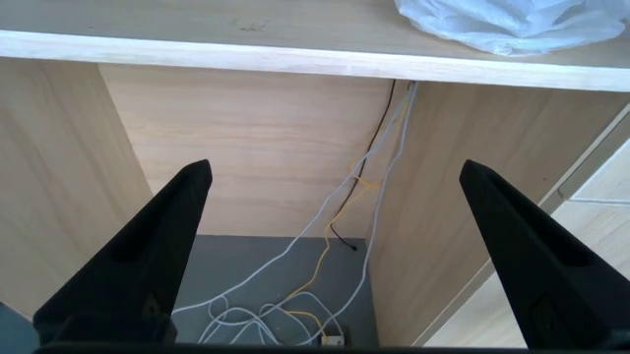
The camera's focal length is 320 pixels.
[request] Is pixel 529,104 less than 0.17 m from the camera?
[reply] no
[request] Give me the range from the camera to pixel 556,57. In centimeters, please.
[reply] approx. 25.4 cm
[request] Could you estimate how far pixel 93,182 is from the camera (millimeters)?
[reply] approx. 737 mm
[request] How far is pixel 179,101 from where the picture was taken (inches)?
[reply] approx. 31.7 in
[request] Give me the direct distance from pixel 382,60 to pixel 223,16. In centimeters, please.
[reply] approx. 12.4 cm
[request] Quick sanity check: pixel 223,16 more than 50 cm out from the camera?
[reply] no
